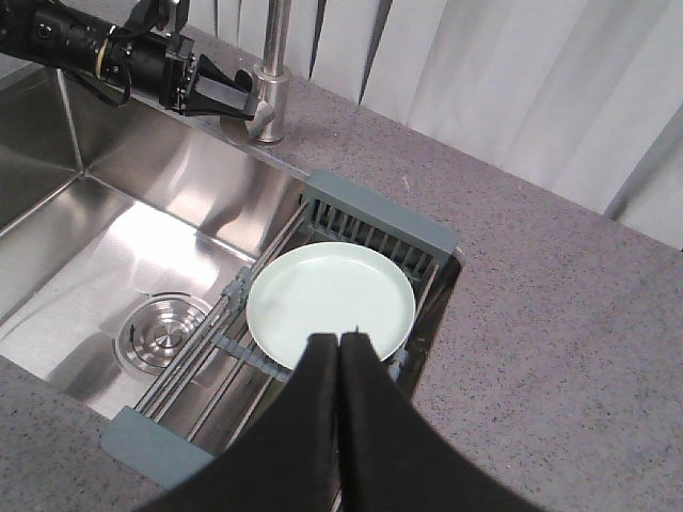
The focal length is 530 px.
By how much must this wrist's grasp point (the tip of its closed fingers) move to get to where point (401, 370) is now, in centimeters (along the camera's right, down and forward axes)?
(5.8, 9.6, 39.2)

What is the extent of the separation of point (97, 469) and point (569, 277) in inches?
20.10

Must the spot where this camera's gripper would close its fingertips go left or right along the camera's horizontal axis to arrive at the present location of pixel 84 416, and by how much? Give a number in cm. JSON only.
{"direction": "left", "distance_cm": 19.9}

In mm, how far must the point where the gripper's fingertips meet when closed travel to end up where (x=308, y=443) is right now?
47

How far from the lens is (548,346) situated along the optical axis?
0.545 metres

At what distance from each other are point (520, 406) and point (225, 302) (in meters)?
0.296

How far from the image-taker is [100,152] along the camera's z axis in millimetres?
781

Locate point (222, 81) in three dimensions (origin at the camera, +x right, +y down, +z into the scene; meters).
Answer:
(-0.119, -0.159, 0.532)

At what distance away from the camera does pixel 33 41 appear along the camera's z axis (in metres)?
0.460

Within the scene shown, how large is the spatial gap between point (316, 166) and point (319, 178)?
0.024 m

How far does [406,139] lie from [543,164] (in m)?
0.183

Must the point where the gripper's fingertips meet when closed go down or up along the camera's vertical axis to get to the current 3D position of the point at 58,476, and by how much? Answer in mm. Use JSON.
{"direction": "down", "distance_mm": 140}

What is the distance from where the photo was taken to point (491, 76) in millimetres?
649

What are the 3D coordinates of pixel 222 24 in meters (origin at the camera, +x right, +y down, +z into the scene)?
(-0.175, -0.318, 0.780)

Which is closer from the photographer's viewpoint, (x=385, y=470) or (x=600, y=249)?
(x=385, y=470)

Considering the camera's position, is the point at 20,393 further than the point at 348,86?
No

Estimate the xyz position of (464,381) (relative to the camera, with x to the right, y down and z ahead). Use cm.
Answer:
(11.6, 13.3, 49.9)

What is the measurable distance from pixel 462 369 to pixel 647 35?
395mm

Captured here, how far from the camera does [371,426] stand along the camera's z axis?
0.079 metres

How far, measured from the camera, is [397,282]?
0.597 metres

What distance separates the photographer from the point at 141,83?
49.0 cm

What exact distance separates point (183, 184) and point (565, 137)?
1.677 ft

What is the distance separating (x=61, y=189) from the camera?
800 millimetres

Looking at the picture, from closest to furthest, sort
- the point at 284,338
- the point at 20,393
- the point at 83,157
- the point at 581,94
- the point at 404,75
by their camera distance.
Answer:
the point at 20,393
the point at 284,338
the point at 581,94
the point at 404,75
the point at 83,157

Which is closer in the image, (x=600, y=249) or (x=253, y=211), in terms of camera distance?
(x=600, y=249)

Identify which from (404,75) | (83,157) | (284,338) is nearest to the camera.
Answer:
(284,338)

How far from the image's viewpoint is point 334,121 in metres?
0.720
